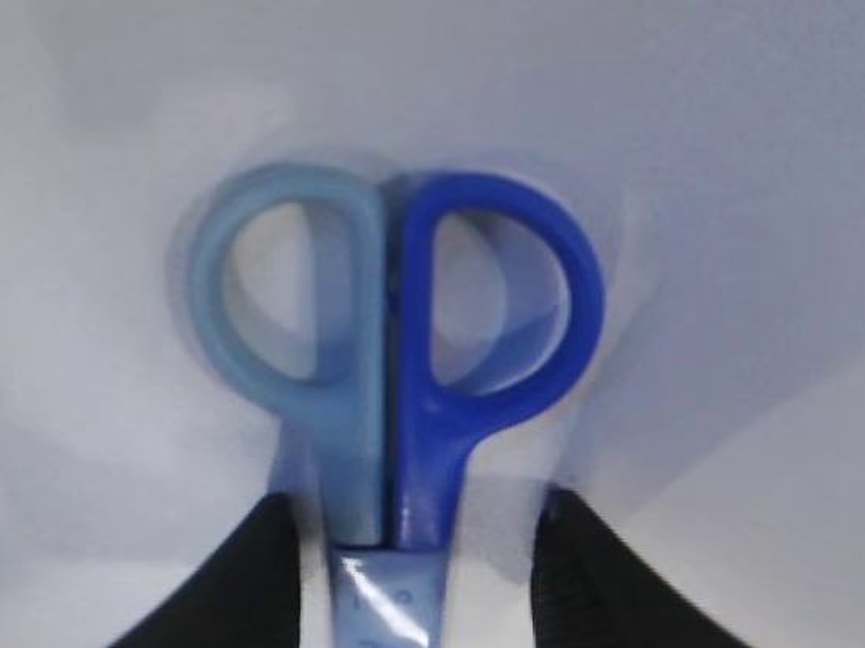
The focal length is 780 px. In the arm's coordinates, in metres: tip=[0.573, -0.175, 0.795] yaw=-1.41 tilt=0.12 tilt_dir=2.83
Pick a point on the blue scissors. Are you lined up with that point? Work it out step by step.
Blue scissors: at (393, 399)
Where the gripper would land: (412, 514)
Gap right in the picture ~ -0.003 m
Gap up in the picture ~ 0.025 m
Picture right, in the arm's axes = (cos(yaw), sin(yaw)) = (cos(-1.41), sin(-1.41)) = (0.160, -0.987)
Picture up, in the arm's axes = (-sin(yaw), cos(yaw)) = (0.987, 0.160)
Move = gap right * picture right + gap up * picture up = -0.003 * (0.160, -0.987) + 0.025 * (0.987, 0.160) = (0.024, 0.007) m
New position = tip + move = (0.573, -0.175) + (0.024, 0.007) = (0.597, -0.168) m
Length of the move = sqrt(0.024**2 + 0.007**2) = 0.025 m
Lined up (within 0.02 m)? 0.025 >= 0.02, so no
